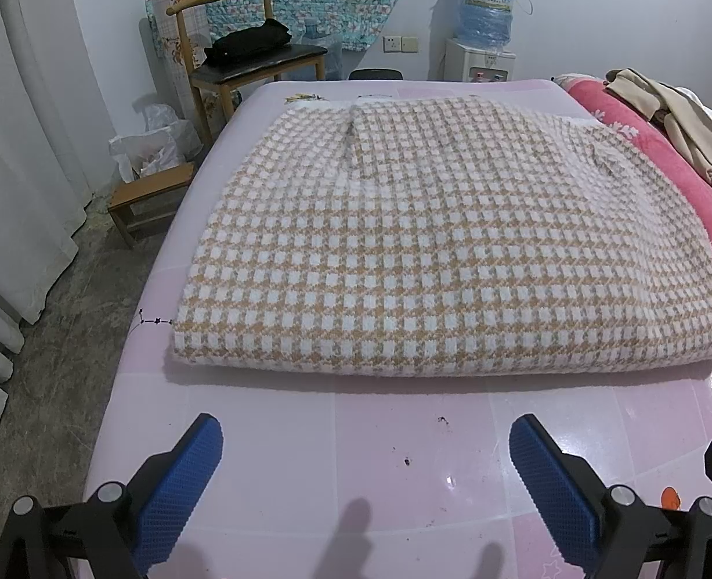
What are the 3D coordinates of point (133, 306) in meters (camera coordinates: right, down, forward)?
(-0.633, 0.037, 0.878)

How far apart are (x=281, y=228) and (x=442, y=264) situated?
4.15 inches

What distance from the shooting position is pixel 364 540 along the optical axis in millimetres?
154

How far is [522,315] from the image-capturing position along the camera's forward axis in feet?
0.60

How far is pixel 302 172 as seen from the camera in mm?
265

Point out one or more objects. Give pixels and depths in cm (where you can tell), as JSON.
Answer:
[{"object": "low stool", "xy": [153, 192], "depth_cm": 92.2}, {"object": "wooden chair", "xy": [253, 65], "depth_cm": 93.2}, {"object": "pink glossy table", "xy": [420, 477], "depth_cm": 17.4}, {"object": "water dispenser", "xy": [484, 29]}, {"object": "tan-and-white houndstooth garment", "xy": [449, 238], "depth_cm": 21.3}]

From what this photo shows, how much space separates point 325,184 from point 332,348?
0.12 m

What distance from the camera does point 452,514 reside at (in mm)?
159

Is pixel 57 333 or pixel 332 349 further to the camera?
pixel 57 333

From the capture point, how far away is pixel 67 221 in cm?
105.5

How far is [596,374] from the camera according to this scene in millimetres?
202

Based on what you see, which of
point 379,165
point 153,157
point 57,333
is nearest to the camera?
point 379,165

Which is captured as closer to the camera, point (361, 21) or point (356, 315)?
point (356, 315)

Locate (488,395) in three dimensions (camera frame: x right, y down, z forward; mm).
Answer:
(81, 64, 201)

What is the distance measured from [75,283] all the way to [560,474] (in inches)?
53.41

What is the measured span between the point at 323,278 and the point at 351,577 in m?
0.17

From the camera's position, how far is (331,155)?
28.7 cm

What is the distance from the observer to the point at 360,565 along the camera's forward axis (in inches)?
5.71
